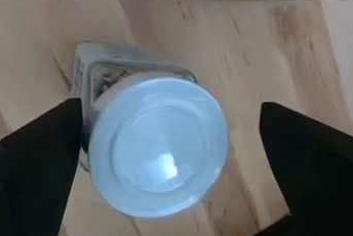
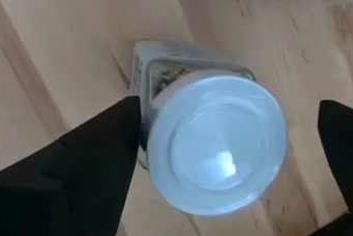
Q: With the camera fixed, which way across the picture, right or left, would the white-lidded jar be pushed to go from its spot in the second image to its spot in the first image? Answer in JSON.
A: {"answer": "left"}
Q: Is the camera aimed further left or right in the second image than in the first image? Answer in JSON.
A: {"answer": "left"}
